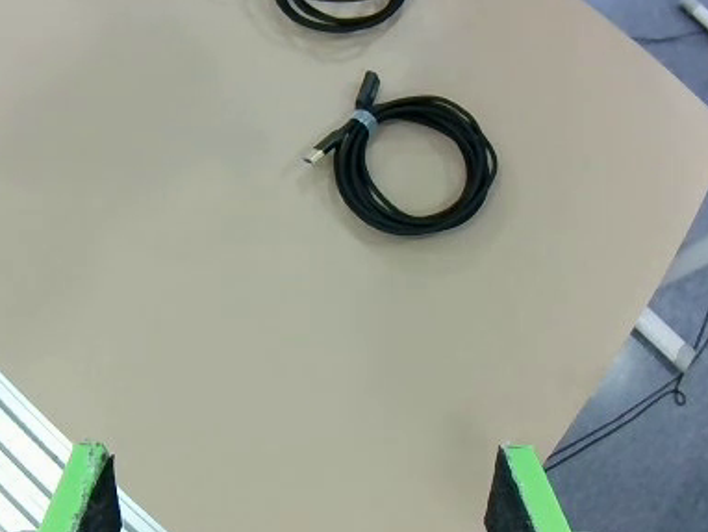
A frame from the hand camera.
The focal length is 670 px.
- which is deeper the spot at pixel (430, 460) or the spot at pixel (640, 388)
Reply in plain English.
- In terms of distance to the camera, between the spot at pixel (430, 460) and the spot at pixel (640, 388) the larger belongs to the spot at pixel (640, 388).
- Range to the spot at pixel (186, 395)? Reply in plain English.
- The spot at pixel (186, 395) has a depth from the camera of 45.9 centimetres.
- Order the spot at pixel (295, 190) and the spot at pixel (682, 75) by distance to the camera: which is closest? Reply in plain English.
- Depth-wise, of the spot at pixel (295, 190) and the spot at pixel (682, 75), the nearer is the spot at pixel (295, 190).
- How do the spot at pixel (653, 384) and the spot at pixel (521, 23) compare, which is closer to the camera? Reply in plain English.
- Of the spot at pixel (653, 384) and the spot at pixel (521, 23), the one in front from the camera's view is the spot at pixel (521, 23).
